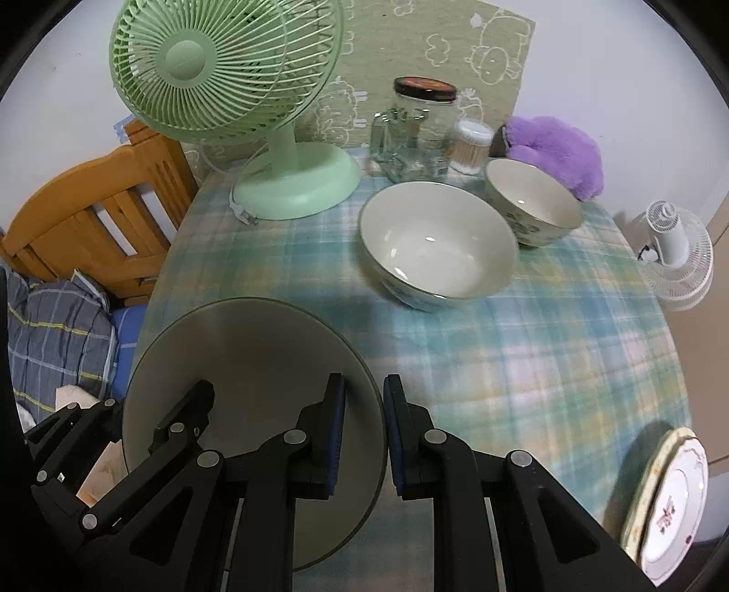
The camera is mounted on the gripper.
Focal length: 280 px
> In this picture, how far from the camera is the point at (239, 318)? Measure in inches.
It's roughly 5.3 inches from the lens.
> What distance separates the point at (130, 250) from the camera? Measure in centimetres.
About 51.0 centimetres from the camera.
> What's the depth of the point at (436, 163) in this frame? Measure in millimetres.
Around 296 millimetres.
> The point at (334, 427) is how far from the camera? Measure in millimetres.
83 millimetres.
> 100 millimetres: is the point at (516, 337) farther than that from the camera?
yep
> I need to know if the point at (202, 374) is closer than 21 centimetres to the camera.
yep
